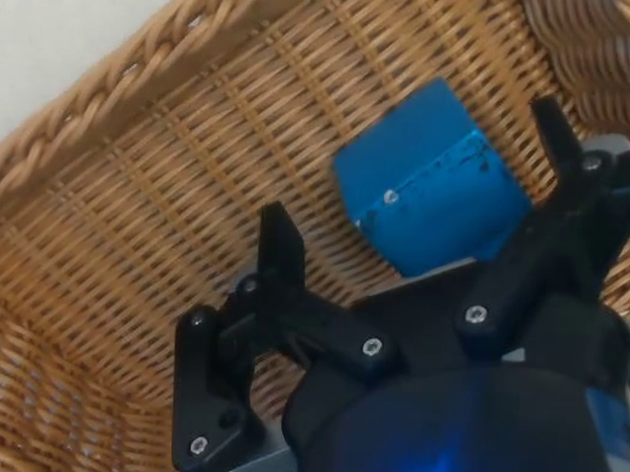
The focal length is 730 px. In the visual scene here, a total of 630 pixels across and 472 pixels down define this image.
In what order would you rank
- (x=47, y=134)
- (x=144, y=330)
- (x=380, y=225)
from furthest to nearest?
1. (x=144, y=330)
2. (x=380, y=225)
3. (x=47, y=134)

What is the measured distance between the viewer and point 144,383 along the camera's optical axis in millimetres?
340

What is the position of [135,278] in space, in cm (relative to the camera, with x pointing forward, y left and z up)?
(30.8, 7.6, -1.8)

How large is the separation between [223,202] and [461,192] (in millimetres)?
100

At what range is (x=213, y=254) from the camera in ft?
0.997

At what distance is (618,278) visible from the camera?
0.294 meters

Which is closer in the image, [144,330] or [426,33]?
[426,33]

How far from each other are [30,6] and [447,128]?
0.153 metres

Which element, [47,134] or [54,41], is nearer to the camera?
[47,134]

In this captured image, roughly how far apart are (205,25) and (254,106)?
0.070m

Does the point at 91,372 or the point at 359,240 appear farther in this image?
the point at 91,372

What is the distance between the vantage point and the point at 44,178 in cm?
27.7

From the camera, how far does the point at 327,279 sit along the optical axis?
1.041 ft

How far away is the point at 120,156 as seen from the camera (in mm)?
280

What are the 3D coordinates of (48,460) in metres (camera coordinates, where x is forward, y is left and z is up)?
(0.304, 0.112, -0.095)

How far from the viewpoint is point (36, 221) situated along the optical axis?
0.289m

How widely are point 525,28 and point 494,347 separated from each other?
0.176 m

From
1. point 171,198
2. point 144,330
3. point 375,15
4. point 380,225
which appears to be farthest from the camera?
point 144,330

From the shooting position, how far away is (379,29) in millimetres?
268

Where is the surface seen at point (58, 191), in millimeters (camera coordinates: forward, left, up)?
(284, 99, 17)

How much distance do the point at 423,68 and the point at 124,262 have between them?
0.141 m

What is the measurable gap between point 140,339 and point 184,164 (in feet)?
0.290

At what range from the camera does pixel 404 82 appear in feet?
0.914
